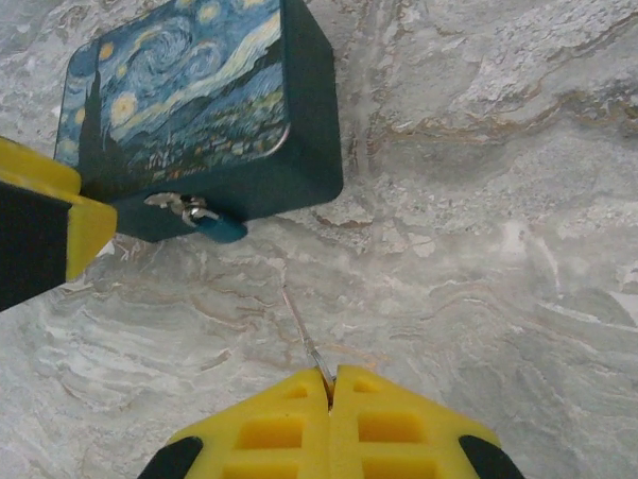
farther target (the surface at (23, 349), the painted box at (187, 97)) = surface at (23, 349)
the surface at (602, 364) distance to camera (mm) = 180
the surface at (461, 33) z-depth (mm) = 250
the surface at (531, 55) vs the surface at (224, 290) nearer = surface at (531, 55)
